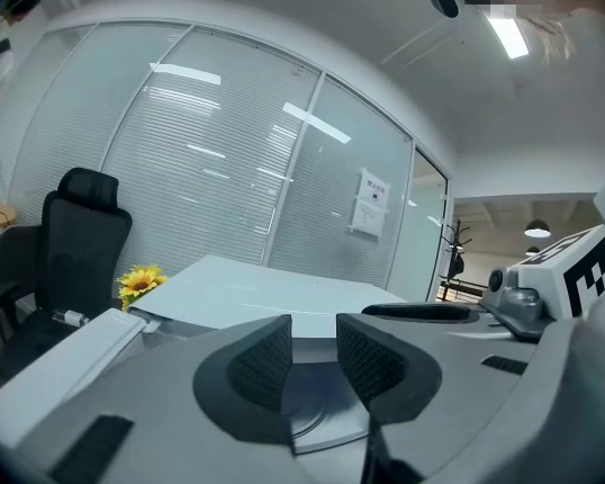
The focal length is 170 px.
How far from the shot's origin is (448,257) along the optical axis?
5.540 ft

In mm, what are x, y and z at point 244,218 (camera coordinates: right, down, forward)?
(-314, -123, 893)

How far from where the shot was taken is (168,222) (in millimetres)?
746

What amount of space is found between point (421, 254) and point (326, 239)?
123.3 centimetres

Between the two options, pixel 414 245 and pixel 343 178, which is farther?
pixel 414 245

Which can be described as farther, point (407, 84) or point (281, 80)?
point (407, 84)

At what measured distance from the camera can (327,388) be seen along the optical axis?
27.4cm

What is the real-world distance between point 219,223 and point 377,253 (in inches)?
44.72

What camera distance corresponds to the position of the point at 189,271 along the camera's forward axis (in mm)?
217

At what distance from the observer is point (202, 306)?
0.14 m

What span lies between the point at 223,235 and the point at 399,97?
2.08 metres

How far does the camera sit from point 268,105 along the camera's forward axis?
33.53 inches

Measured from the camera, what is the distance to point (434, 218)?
165.5 cm

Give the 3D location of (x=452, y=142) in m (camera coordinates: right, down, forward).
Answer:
(2.191, -1.449, 1.720)

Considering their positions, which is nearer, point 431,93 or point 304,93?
point 304,93

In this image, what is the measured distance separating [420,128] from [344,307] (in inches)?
84.79

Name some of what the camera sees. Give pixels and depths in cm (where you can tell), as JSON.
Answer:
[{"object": "glass turntable", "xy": [318, 418]}, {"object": "door", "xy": [418, 227], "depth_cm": 152.8}, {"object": "black office chair", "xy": [83, 241]}]

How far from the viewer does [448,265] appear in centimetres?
168.2
